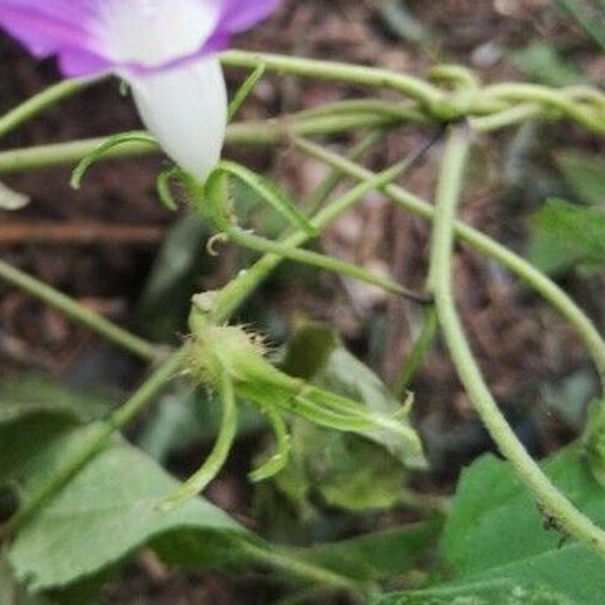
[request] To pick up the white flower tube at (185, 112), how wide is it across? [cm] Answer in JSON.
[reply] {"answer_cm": 1.5}
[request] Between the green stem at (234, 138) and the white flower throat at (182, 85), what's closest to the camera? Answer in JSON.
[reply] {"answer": "white flower throat"}
